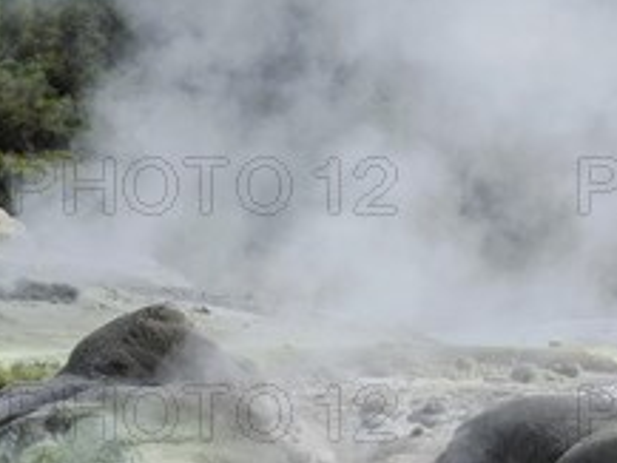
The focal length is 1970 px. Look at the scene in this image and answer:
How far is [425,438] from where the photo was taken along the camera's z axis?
8.59 m

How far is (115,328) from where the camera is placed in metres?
9.21

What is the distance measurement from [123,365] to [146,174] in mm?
10659

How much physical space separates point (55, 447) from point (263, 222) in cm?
927

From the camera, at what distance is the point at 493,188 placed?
52.3ft

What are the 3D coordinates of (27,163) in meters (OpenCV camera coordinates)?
(-3.45, -0.84, 24.12)

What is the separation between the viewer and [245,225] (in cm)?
1712

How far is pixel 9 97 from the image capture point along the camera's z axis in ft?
85.1

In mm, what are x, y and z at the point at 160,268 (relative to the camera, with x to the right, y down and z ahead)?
(-1226, 307, 16329)

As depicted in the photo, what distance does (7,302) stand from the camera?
12.1 metres

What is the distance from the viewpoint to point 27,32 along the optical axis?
2924 centimetres

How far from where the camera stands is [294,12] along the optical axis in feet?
55.4

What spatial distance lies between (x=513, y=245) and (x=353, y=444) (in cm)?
816

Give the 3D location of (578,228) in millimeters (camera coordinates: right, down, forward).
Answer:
(2301, -24, 16825)

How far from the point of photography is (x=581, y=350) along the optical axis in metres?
11.7

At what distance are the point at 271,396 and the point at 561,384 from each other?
222cm
